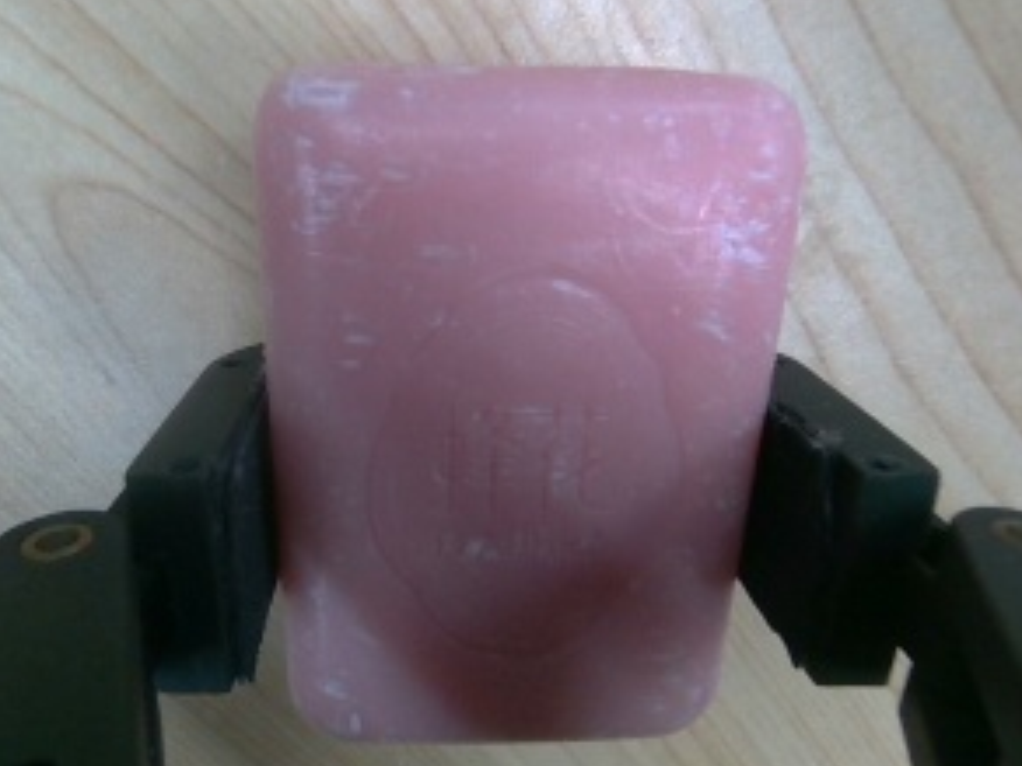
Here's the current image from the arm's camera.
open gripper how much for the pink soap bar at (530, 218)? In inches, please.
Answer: I'd estimate 1.7 inches.
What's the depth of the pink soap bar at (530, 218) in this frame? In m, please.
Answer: Looks like 0.059 metres.
